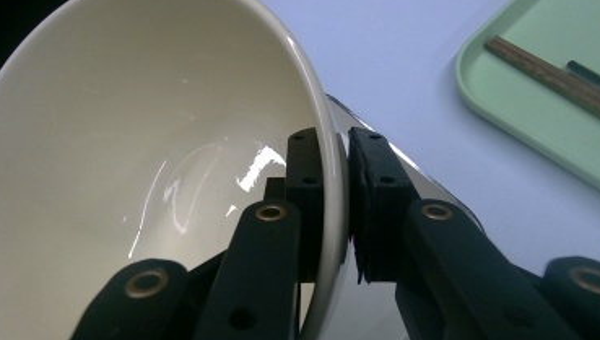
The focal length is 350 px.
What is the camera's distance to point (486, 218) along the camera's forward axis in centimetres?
17.0

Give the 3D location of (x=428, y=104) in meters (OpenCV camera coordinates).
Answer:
(0.076, -0.039, 0.207)

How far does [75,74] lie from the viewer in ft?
0.507

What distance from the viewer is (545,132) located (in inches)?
6.96

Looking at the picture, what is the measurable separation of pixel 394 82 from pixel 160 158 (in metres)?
0.145

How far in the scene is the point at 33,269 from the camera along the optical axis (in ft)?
0.504

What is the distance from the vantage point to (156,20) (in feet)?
0.463

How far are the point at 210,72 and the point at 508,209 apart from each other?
15.6cm

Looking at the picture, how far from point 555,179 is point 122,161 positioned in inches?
8.36

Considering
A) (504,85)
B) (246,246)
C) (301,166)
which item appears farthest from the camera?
(504,85)

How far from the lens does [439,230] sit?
6.8cm

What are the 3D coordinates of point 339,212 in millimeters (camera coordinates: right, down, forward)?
(9, 10, 83)

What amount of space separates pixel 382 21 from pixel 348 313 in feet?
0.630

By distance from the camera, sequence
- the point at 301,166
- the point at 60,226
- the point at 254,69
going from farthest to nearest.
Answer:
1. the point at 60,226
2. the point at 254,69
3. the point at 301,166

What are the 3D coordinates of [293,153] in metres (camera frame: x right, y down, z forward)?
(-0.002, -0.004, 0.096)

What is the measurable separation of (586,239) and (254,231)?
16.2 centimetres

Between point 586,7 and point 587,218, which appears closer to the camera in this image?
point 587,218

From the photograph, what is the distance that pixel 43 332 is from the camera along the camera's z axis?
143mm

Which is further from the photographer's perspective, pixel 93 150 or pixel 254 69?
pixel 93 150

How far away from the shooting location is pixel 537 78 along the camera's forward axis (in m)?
0.189

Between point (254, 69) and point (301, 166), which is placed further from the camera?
point (254, 69)

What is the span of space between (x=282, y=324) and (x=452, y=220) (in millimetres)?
41

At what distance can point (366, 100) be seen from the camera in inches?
8.76
